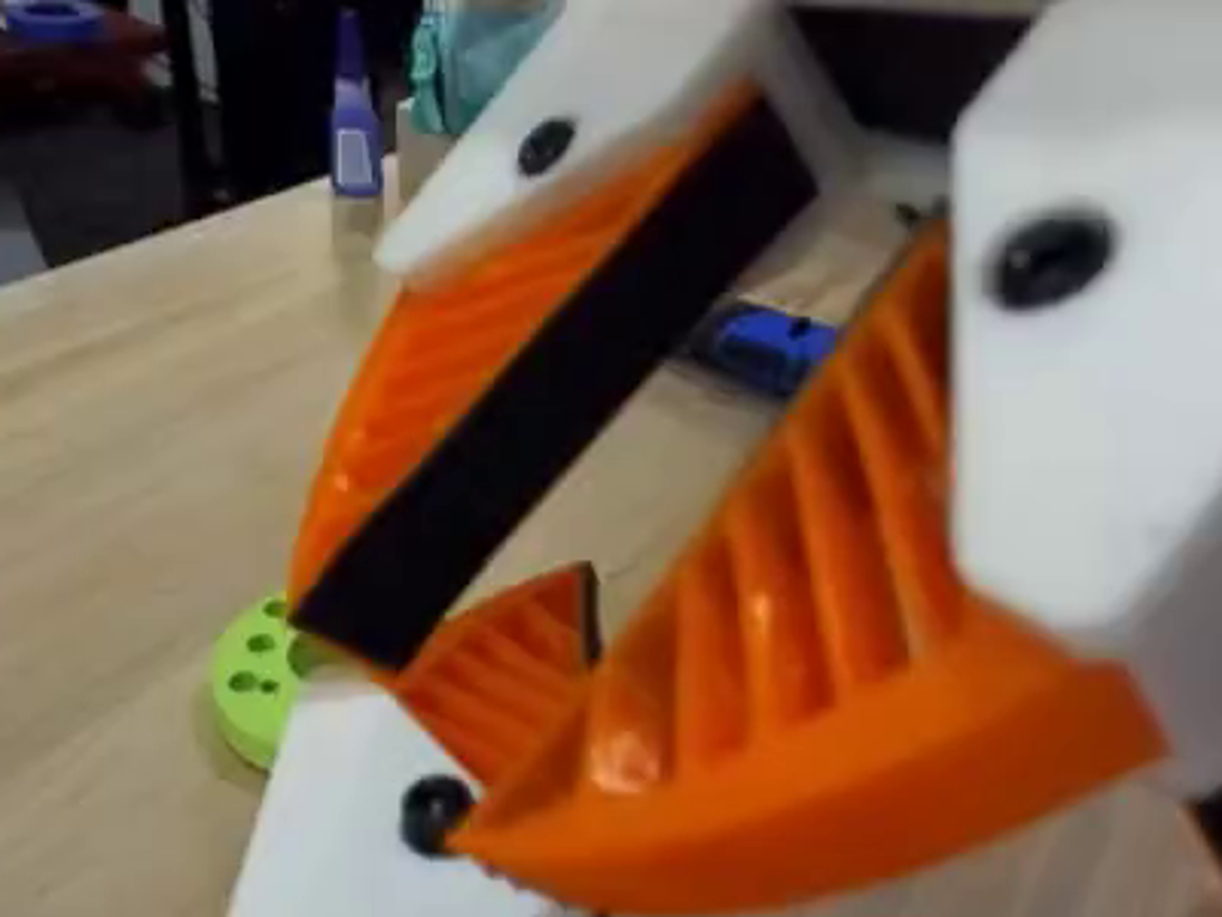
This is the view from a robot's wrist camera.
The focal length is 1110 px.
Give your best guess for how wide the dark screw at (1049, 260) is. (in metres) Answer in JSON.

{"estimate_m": 0.01}

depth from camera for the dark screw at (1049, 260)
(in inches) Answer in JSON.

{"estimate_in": 4}

